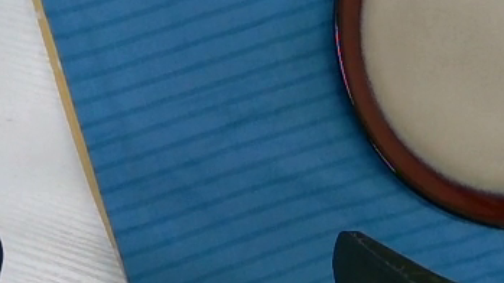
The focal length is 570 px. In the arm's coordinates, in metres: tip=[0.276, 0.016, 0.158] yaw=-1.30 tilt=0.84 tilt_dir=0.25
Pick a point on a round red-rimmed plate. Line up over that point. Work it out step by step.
Round red-rimmed plate: at (497, 15)
Where the gripper would land: (170, 198)
Gap right in the picture: about 0.164 m
Gap up in the picture: about 0.094 m
Picture right, in the arm's axes = (cos(yaw), sin(yaw)) = (cos(-1.30), sin(-1.30)) = (0.267, -0.964)
Picture up, in the arm's axes = (-sin(yaw), cos(yaw)) = (0.964, 0.267)
Move = gap right * picture right + gap up * picture up = 0.164 * (0.267, -0.964) + 0.094 * (0.964, 0.267) = (0.134, -0.133) m
Target = tip + move = (0.276, 0.016) + (0.134, -0.133) = (0.410, -0.117) m
Distance to move = sqrt(0.134^2 + (-0.133)^2) = 0.189 m
Lined up already (within 0.02 m)? 0.189 >= 0.02, so no
